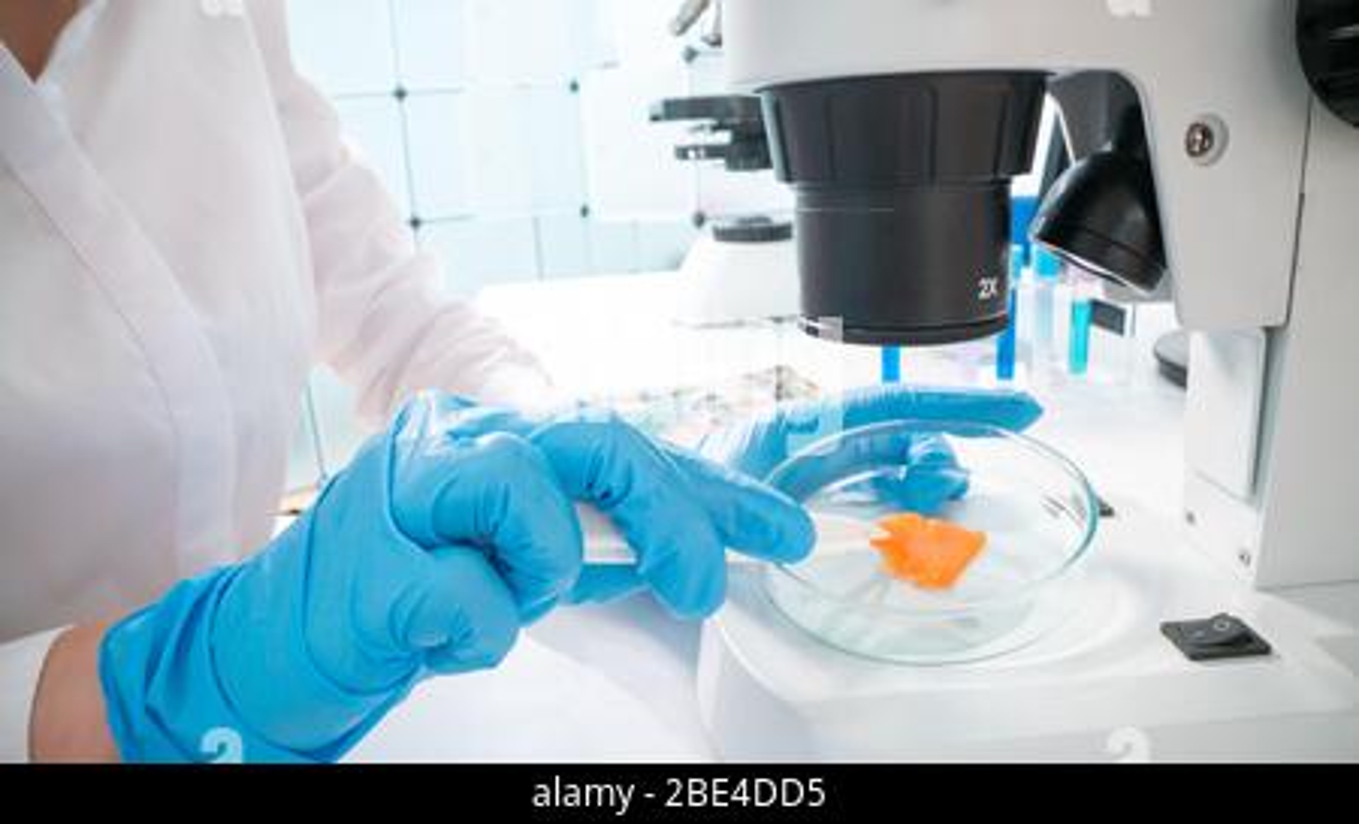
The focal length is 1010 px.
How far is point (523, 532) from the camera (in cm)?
25.2
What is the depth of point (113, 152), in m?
0.34
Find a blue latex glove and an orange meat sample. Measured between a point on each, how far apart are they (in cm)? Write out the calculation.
Blue latex glove: pixel (415, 578), depth ≈ 24.9 cm
Orange meat sample: pixel (925, 550), depth ≈ 28.7 cm
Offset across the image ≈ 13.5 cm
Depth offset = 28.7 - 24.9 = 3.8 cm
Straight-line distance = sqrt(offset across the image^2 + depth offset^2) = sqrt(13.5^2 + 3.8^2) = 14.0 cm
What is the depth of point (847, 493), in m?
0.33
